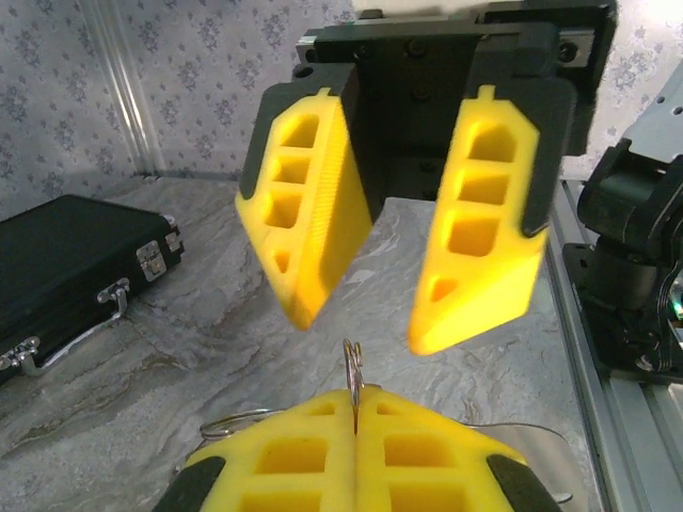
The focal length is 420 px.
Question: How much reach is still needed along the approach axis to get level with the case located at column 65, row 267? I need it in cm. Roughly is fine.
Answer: 28cm

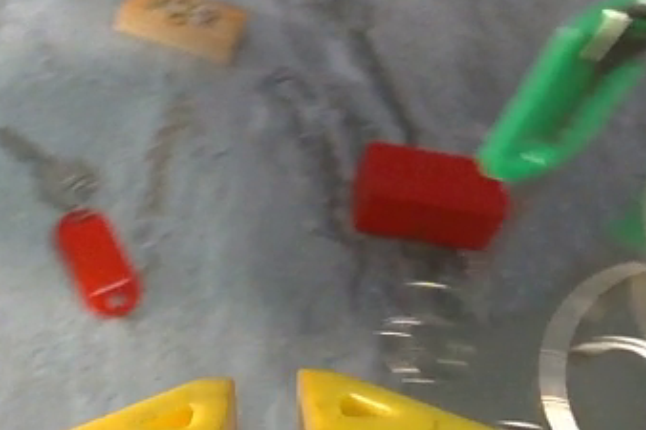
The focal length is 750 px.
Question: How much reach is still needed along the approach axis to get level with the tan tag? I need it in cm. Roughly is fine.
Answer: 30cm

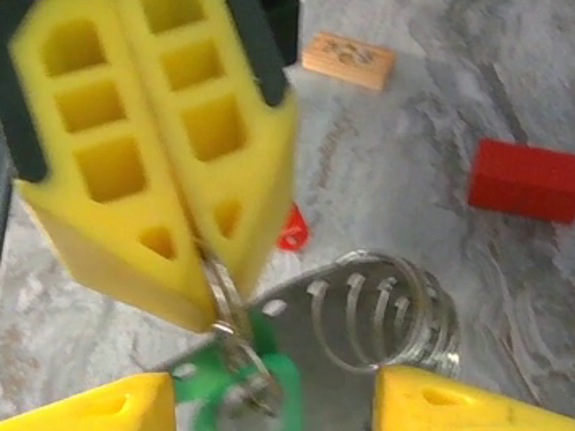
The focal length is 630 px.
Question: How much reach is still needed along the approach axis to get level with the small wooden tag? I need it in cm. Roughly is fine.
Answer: 36cm

